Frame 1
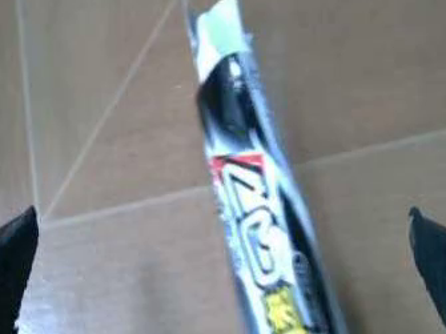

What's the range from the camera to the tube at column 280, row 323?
6.6 inches

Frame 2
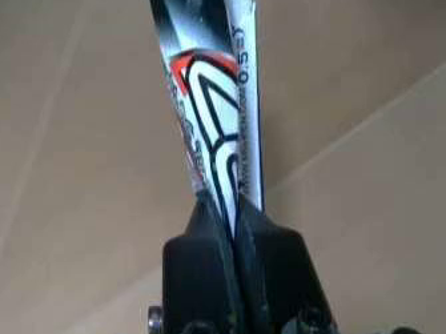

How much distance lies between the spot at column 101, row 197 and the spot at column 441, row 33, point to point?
9.7 inches

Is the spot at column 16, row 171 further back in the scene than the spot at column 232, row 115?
Yes

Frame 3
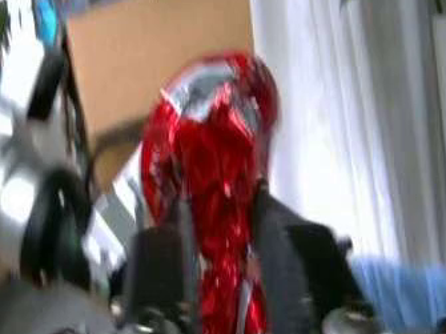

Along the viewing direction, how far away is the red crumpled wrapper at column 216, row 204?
5.4 inches

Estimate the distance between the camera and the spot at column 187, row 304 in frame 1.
7.9 inches

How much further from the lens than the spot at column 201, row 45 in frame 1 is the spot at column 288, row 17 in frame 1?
2.1 inches

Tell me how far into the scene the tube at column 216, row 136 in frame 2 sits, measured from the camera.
5.1 inches

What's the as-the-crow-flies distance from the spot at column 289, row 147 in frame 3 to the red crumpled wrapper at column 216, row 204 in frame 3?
23.5 inches

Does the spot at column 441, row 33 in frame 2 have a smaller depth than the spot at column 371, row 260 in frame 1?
No

